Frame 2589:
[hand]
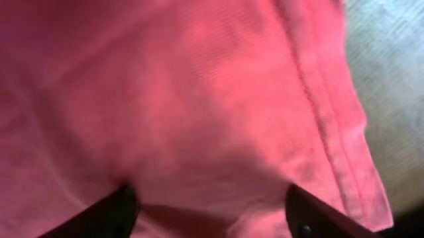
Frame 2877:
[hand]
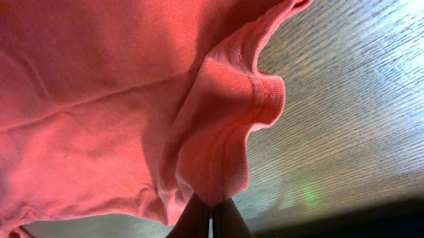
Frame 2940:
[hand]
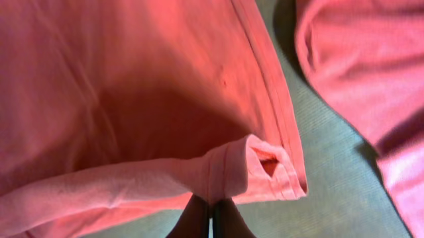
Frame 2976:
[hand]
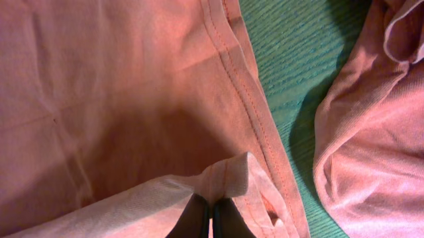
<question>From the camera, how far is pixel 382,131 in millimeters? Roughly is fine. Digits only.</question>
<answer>132</answer>
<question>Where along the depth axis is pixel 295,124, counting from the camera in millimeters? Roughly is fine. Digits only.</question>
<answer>143</answer>
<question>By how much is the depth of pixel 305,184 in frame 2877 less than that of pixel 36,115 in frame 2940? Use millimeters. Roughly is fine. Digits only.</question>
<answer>58</answer>
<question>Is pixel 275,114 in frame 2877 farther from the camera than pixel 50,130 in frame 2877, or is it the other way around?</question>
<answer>pixel 50,130 in frame 2877</answer>
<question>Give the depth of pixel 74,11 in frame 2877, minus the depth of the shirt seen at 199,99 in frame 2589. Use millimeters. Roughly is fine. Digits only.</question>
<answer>36</answer>
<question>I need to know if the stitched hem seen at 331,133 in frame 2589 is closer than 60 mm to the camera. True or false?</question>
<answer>false</answer>
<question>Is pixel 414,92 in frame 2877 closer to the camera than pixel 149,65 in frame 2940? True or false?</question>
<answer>true</answer>
